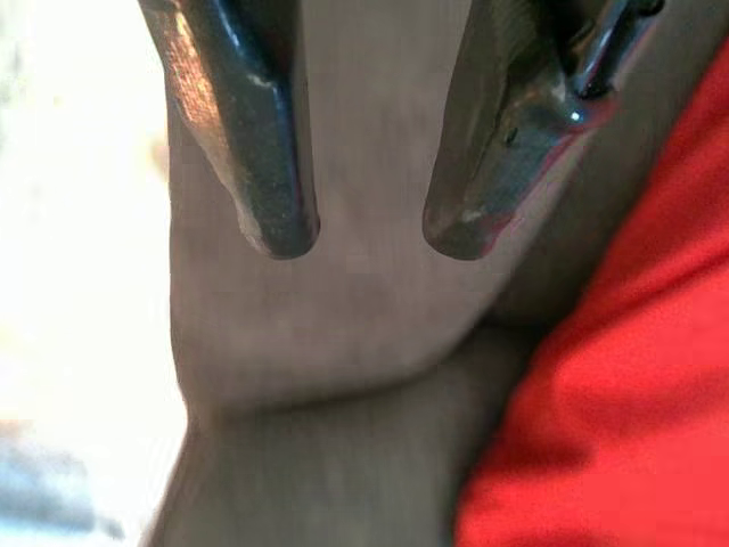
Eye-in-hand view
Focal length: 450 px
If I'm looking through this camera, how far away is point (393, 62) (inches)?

8 in.

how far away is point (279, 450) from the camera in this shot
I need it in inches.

15 in.

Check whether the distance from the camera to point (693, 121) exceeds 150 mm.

Yes.

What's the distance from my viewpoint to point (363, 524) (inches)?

14 in.

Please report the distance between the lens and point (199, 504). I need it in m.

0.36 m.

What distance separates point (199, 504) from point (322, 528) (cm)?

10 cm.

